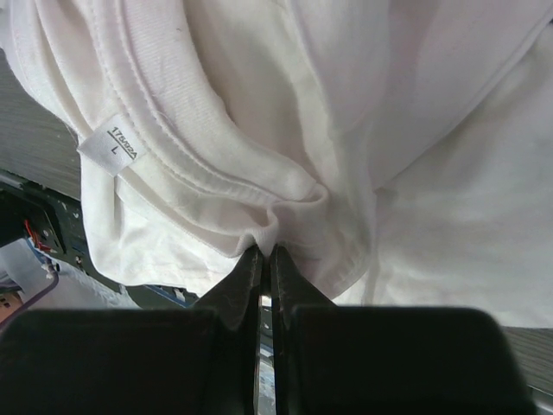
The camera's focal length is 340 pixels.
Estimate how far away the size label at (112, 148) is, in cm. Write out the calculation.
Real size: about 2.0 cm
Endpoints: (98, 129), (126, 166)
Size in pixels = sqrt((126 - 98)^2 + (166 - 129)^2) = 46 px
Distance from the camera = focal length * real size / size in pixels = 340 * 2.0 / 46 = 14.8 cm
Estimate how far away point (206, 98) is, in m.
0.140
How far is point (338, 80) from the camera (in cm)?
12.7
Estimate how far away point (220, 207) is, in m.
0.159
